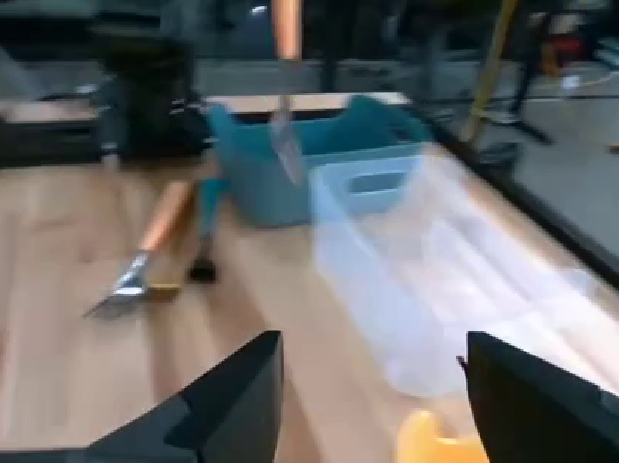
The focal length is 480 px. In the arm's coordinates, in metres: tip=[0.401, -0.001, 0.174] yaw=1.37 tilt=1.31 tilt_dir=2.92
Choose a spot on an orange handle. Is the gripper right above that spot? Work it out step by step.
Orange handle: pixel (179, 190)
Going straight down, the gripper lands: below the image
Error right in the image ≈ -0.157 m
Error up in the image ≈ 0.361 m
Image right, in the arm's axes = (cos(yaw), sin(yaw)) = (cos(1.37), sin(1.37)) = (0.199, 0.980)
Image up, in the arm's axes = (-sin(yaw), cos(yaw)) = (-0.980, 0.199)
Move = error right × image right + error up × image up = -0.157 × (0.199, 0.980) + 0.361 × (-0.980, 0.199) = (-0.385, -0.082) m
New position = tip + move = (0.401, -0.001) + (-0.385, -0.082) = (0.016, -0.083) m
Distance to move = √((-0.385)² + (-0.082)²) = 0.394 m
Lined up (within 0.02 m)? 0.394 ≥ 0.02, so no
